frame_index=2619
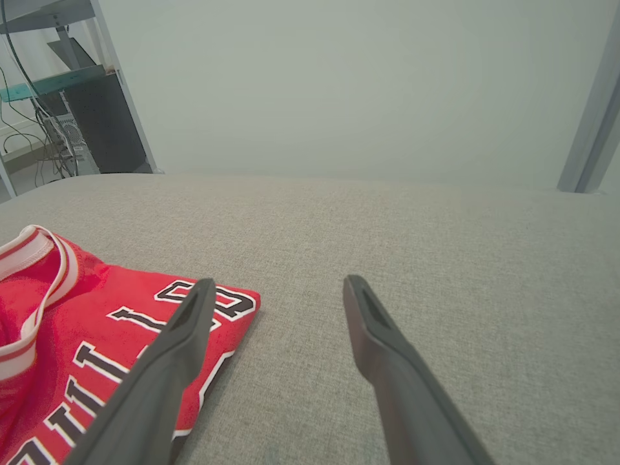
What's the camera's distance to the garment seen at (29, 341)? around 150 millimeters
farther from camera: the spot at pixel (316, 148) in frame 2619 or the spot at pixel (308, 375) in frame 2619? the spot at pixel (316, 148) in frame 2619
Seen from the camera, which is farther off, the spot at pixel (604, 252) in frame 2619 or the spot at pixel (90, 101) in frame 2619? the spot at pixel (90, 101) in frame 2619
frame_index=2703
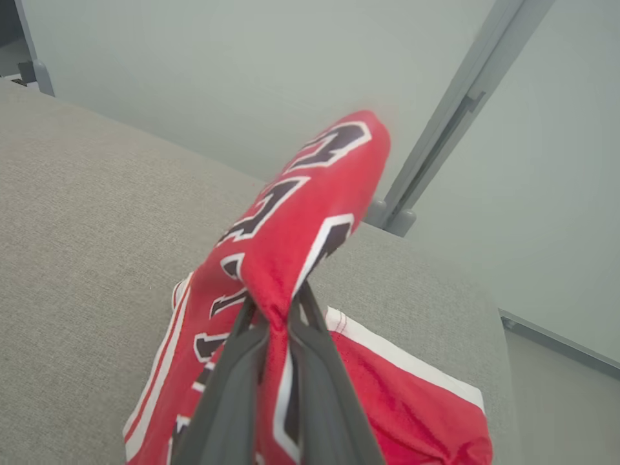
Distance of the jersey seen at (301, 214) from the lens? around 100 millimeters
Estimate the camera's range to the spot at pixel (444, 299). around 423 millimeters
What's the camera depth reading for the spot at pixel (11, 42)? around 1202 millimeters
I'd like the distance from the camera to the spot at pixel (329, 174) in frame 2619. around 753 millimeters
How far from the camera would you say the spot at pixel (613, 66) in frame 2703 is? around 514 millimeters
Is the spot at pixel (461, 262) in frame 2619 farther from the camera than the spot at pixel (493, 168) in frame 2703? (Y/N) N
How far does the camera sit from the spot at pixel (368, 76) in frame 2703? around 610 millimeters
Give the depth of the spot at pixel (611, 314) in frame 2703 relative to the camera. around 754 millimeters
